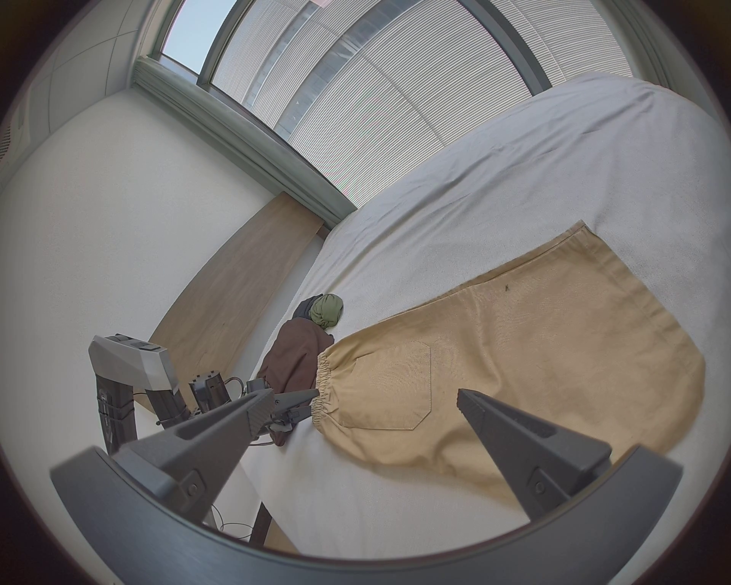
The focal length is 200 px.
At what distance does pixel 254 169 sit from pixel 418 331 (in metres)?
1.54

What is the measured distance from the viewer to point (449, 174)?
0.57 metres

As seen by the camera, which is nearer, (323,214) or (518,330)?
(518,330)

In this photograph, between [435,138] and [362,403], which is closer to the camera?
[362,403]

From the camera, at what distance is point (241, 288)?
3.013 ft

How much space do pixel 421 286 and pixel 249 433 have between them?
1.123ft

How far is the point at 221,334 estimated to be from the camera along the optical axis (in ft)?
2.58

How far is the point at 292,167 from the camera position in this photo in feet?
3.65

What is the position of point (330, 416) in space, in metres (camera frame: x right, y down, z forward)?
(-0.053, 0.192, 0.274)

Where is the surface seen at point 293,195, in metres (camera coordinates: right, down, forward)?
(-0.512, -0.695, 1.280)

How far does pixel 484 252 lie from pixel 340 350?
30.0 cm

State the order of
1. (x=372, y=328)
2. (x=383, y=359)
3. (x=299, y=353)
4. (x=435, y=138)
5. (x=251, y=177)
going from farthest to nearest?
1. (x=251, y=177)
2. (x=435, y=138)
3. (x=299, y=353)
4. (x=372, y=328)
5. (x=383, y=359)

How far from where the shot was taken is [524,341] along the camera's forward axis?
6.98 inches

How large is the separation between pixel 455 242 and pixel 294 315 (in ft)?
1.79

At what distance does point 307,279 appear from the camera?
104.6 centimetres

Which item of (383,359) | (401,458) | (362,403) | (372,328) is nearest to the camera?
(401,458)

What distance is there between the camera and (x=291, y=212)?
50.39 inches

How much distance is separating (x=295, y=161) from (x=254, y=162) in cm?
30.8

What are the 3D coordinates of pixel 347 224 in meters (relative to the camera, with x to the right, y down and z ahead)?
(-0.108, -0.416, 1.171)

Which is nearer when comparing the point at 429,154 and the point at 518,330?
the point at 518,330

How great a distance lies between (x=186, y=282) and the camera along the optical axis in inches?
30.15

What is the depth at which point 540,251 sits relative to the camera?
20.7 centimetres

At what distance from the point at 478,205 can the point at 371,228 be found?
1.573ft
